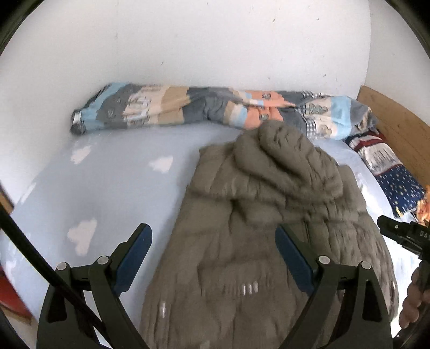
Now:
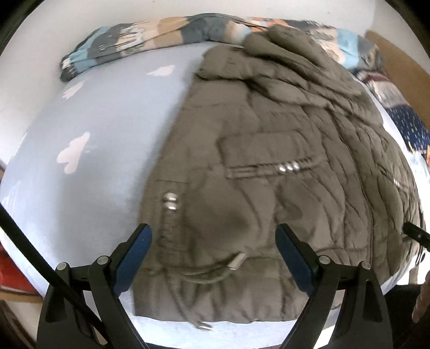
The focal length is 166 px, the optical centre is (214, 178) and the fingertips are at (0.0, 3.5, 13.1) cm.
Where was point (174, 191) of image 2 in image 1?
[164, 303]
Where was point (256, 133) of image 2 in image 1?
[228, 264]
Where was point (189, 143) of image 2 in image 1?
[177, 268]
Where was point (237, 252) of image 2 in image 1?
[203, 342]
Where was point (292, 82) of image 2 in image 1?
[271, 202]
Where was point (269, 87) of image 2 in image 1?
[248, 212]
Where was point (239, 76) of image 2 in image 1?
[224, 196]
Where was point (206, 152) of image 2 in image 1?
[189, 277]
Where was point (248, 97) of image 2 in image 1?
[229, 219]
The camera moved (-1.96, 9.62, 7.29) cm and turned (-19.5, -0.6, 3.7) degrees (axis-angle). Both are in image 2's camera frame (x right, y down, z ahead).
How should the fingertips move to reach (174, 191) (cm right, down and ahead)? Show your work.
Match in image 1: (164, 303)
Lens distortion: too large to triangulate
Depth ≈ 14.9 cm
Right of the camera = (x − centre x) × depth / focal length = (174 − 214) × 14.9 / 166 = -3.6 cm
Down from the camera = (y − centre y) × depth / focal length = (191 − 178) × 14.9 / 166 = 1.2 cm
Offset = (right, down, depth) − fingertips = (-3.6, 1.2, 14.9) − (0.0, 3.5, 13.1) = (-3.6, -2.3, 1.8) cm
Between the fingers? no
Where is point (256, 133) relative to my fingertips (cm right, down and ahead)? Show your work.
Match in image 1: (228, 264)
Lens distortion: too large to triangulate
Depth ≈ 18.6 cm
Right of the camera ≈ 4.9 cm
Down from the camera ≈ -5.3 cm
Offset = (right, down, depth) − fingertips = (4.9, -5.3, 18.6) − (0.0, 3.5, 13.1) = (4.9, -8.8, 5.5) cm
Between the fingers? no
